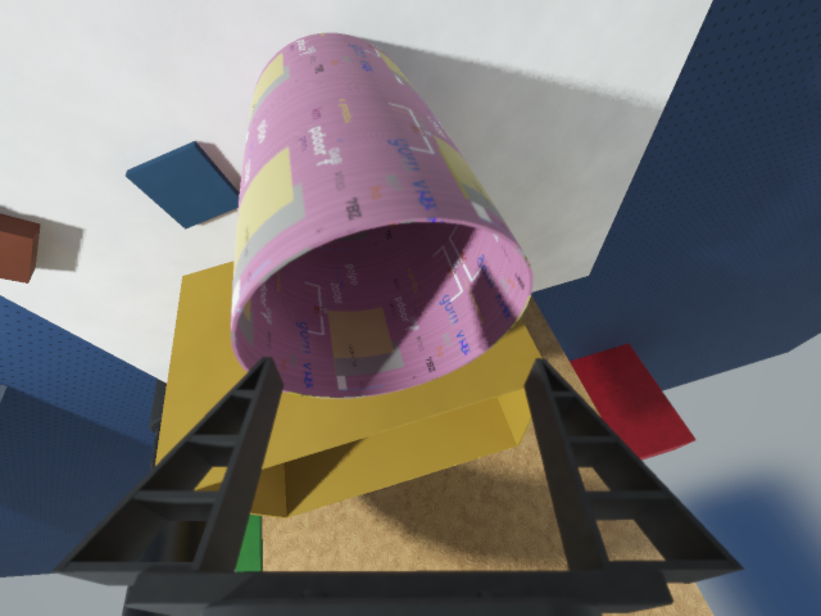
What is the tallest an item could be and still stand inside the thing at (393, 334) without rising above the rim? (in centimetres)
16.6

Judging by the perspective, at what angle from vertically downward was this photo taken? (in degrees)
56

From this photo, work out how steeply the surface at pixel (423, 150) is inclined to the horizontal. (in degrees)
89

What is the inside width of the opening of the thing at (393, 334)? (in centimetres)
12.0

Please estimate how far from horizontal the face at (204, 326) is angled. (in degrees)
90

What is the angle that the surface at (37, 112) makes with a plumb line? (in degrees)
90

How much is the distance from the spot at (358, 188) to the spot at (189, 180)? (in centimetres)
19.4

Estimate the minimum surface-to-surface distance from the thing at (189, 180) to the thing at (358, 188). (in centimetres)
3.2

